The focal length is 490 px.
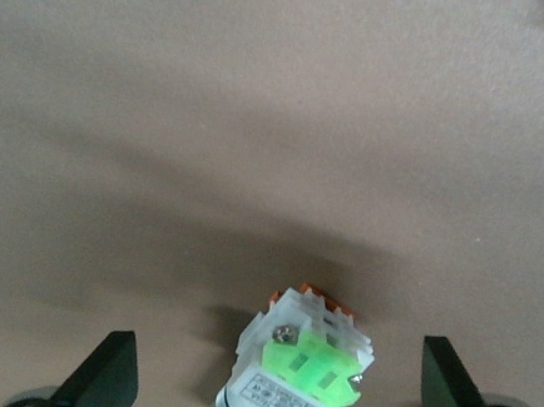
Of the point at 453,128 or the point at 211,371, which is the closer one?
the point at 453,128

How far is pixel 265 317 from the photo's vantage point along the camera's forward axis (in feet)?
0.544

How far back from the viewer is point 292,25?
14.4cm

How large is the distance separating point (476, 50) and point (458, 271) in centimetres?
7.6

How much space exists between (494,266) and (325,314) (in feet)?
0.207

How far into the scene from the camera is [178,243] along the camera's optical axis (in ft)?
0.566

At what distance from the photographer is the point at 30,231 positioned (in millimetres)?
174

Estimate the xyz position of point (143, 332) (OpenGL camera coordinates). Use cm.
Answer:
(-4.7, -4.8, -18.6)

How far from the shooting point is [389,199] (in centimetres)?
16.1

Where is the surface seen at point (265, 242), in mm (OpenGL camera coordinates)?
(-2, -13, -170)

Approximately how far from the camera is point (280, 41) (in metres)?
0.146

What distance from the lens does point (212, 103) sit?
0.505 feet

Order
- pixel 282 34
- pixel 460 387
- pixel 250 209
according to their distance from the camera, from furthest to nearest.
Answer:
pixel 250 209, pixel 282 34, pixel 460 387

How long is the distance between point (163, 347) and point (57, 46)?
11.2 cm

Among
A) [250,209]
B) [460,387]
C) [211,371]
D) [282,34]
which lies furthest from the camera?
[211,371]

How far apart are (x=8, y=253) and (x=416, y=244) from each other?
0.470ft

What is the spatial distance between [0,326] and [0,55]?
99 millimetres

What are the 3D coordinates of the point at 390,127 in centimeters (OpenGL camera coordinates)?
(3.8, 2.5, -15.3)

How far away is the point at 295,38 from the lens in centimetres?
14.5

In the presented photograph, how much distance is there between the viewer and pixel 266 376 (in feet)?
0.502

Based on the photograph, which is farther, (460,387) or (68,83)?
(68,83)

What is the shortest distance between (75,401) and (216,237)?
0.067 metres

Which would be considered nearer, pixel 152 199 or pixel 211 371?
pixel 152 199
